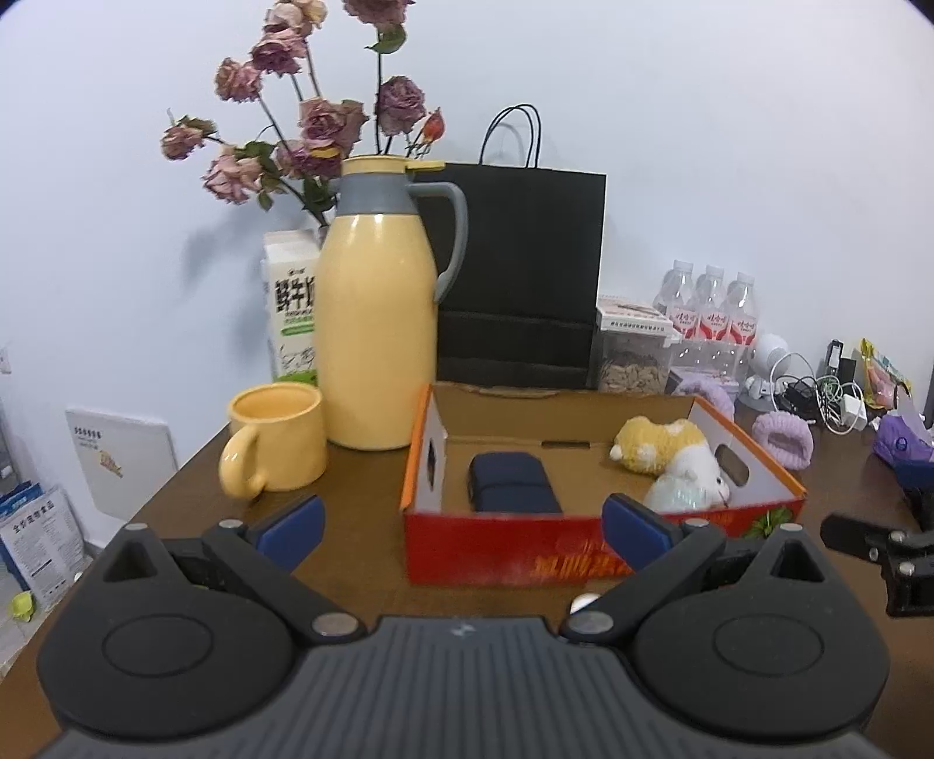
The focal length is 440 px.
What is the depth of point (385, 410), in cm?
45.3
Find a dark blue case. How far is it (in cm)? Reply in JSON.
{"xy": [509, 484], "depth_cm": 36.8}
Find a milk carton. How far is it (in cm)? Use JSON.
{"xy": [291, 310], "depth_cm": 51.4}
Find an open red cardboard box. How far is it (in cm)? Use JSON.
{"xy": [502, 555], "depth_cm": 27.4}
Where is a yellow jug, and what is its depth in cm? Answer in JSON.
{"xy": [377, 338], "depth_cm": 42.9}
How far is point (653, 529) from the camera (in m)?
0.105
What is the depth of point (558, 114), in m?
0.560
